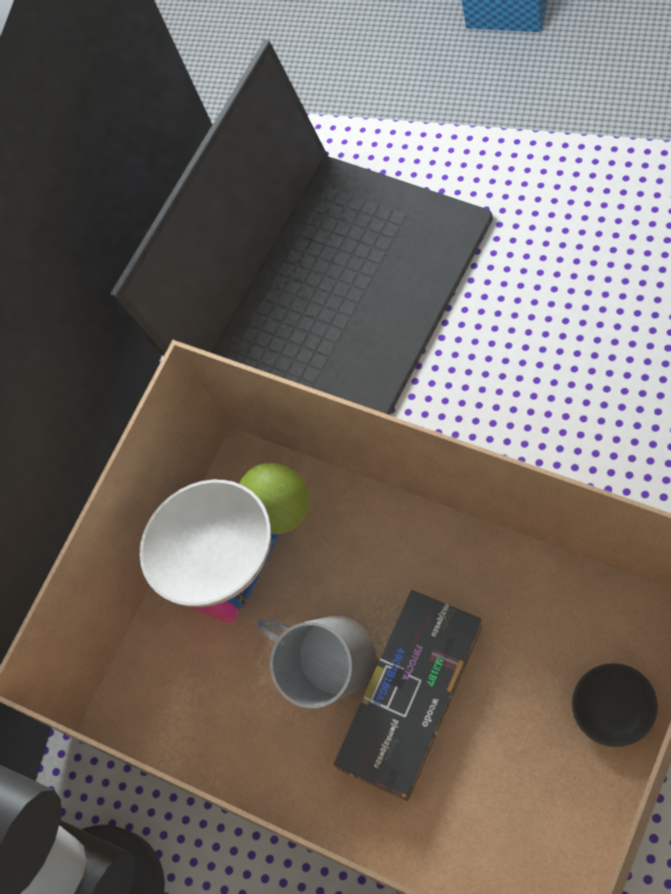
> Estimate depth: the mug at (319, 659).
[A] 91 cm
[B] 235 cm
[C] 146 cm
C
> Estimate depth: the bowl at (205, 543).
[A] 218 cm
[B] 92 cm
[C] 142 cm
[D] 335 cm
C
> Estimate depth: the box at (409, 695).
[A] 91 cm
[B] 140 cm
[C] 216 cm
B
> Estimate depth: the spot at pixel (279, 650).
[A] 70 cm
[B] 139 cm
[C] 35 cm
B
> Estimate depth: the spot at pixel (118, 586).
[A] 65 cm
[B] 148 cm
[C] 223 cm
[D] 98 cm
B
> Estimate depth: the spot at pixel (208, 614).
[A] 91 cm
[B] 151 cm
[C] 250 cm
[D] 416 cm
B
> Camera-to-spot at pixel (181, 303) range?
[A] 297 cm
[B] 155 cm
B
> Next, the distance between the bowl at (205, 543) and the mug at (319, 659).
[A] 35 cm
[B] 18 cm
B
